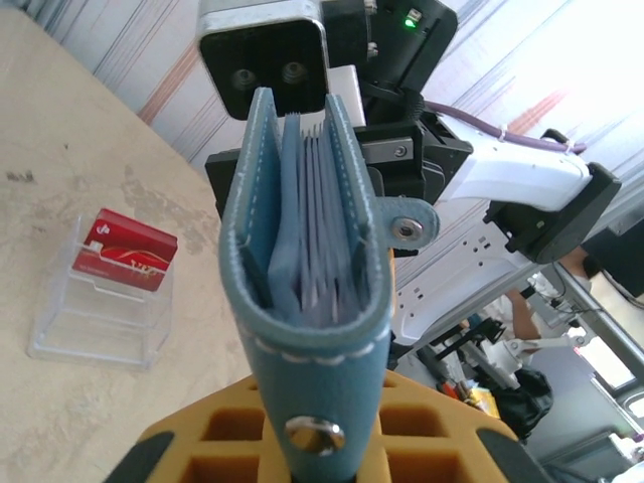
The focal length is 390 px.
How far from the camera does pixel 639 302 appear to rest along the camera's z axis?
804mm

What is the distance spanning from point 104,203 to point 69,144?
0.345ft

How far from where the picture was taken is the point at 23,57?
57.2 centimetres

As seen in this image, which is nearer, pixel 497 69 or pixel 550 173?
pixel 550 173

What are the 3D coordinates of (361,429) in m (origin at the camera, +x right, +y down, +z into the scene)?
(0.006, 0.025, 0.052)

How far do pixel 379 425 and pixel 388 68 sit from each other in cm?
21.0

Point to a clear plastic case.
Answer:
(96, 312)

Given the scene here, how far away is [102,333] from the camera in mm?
382

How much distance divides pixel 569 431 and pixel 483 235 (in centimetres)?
323.5

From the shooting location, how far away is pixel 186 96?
75.5 cm

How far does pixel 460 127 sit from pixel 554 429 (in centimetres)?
337.3

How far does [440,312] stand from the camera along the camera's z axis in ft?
1.683

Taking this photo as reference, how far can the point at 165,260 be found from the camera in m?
0.421

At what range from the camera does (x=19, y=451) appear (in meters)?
0.277

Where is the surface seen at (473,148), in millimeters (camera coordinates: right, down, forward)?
(118, -69, 296)

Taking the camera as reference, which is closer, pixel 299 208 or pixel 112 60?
pixel 299 208

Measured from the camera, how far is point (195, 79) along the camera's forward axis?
0.743 metres

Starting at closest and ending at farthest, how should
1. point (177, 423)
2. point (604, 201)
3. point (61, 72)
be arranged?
point (177, 423) < point (604, 201) < point (61, 72)
